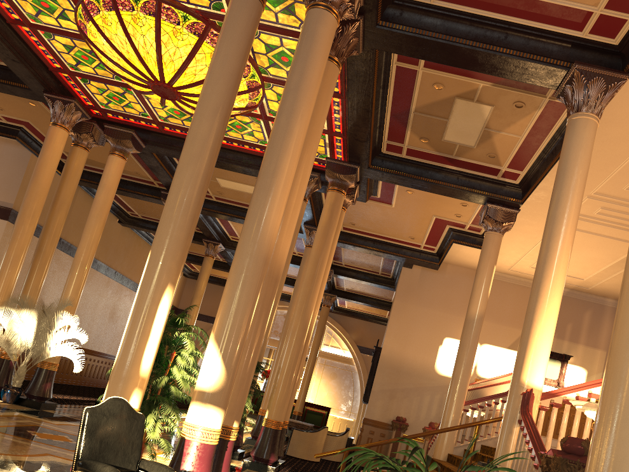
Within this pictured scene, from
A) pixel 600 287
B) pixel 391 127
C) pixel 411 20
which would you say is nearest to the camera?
pixel 411 20

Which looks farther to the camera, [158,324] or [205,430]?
[158,324]

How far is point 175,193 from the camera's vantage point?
5.76 m

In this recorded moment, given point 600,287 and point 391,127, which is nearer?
point 391,127

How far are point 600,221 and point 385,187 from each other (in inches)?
176

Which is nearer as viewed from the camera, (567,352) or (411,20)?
(411,20)

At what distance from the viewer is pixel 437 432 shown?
24.9ft

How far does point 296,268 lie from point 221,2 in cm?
1400

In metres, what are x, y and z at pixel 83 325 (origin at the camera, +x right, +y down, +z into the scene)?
(-7.95, 3.12, 19.54)

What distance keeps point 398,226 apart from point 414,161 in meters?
3.70

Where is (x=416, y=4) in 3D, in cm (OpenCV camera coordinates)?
(118, -269, 705)

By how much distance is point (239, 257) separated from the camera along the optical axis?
5.52 meters

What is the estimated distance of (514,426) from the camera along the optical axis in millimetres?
5569

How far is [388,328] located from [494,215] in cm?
615

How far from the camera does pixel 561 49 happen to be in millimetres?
6853

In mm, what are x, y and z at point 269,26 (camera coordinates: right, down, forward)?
(-636, -2806, 8263)

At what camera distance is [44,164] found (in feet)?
37.4

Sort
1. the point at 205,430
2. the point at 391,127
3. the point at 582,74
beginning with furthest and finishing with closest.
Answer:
the point at 391,127
the point at 582,74
the point at 205,430

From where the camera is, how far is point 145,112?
12.0 metres

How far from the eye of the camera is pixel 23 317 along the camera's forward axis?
10787 mm

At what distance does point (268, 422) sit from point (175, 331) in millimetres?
4304

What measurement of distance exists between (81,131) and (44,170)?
1361mm

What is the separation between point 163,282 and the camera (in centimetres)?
550
